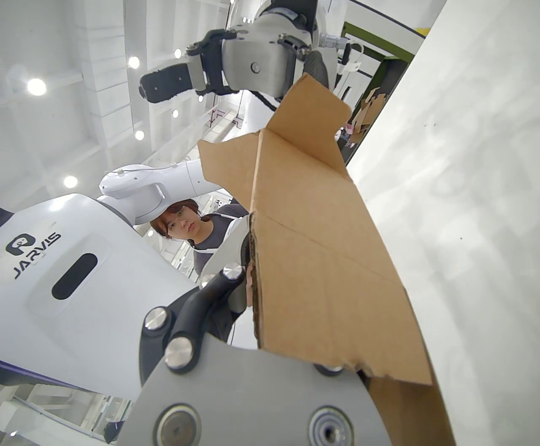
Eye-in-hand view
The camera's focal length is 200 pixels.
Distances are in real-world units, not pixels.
The spot at pixel (71, 240) and the spot at pixel (61, 113) are 192.2 in apart.
The spot at pixel (358, 166) and the spot at pixel (128, 33) are 220.5 in apart.
The spot at pixel (152, 414) and the spot at pixel (377, 216) are 16.6 in apart.
